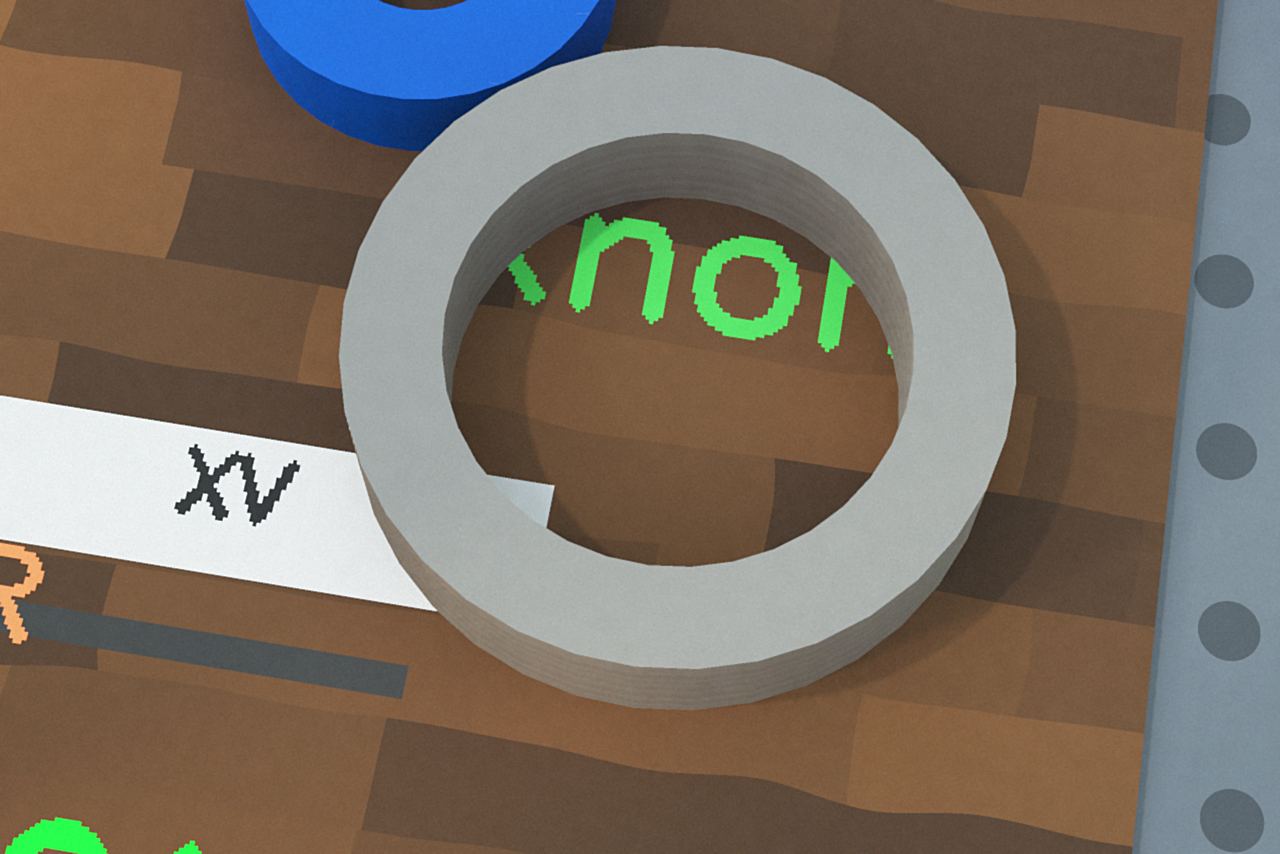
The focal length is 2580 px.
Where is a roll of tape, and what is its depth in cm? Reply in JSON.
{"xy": [719, 154], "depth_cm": 43.5}
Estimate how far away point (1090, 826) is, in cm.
41.1
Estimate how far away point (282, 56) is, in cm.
44.4
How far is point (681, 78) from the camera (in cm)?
43.3
